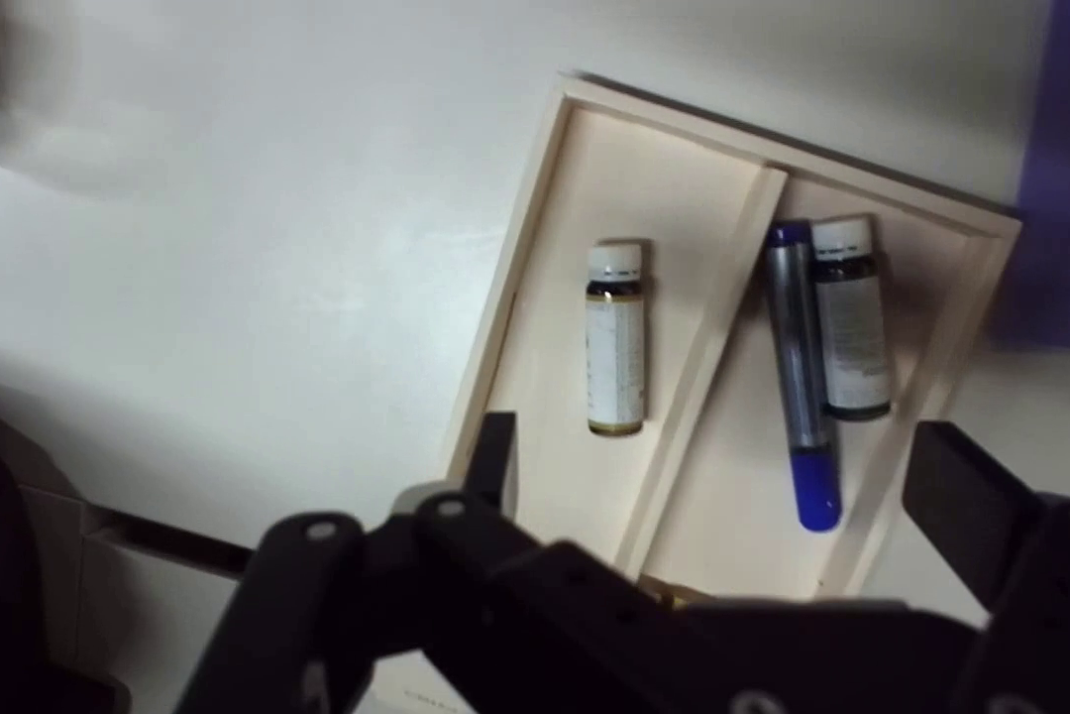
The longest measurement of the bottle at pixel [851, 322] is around 8.0cm.
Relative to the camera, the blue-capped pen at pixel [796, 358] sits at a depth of 29.3cm.
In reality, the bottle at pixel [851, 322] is 2.5cm wide.
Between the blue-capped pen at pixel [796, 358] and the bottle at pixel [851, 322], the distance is 2.5cm.
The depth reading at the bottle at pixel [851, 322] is 28.3cm.
